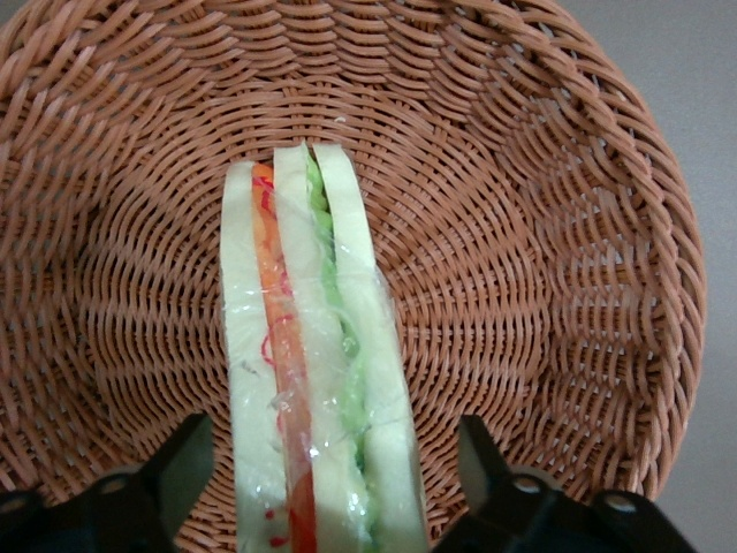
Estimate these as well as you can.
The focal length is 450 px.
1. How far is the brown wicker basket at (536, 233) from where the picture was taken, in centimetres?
19.2
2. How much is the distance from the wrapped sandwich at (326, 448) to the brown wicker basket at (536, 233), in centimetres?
12.9
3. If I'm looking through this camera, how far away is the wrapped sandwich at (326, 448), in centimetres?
11.8
